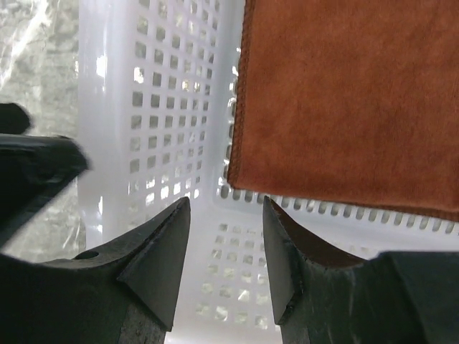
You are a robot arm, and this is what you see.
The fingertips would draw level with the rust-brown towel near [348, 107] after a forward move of 70 millimetres.
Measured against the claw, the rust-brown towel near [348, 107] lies right.
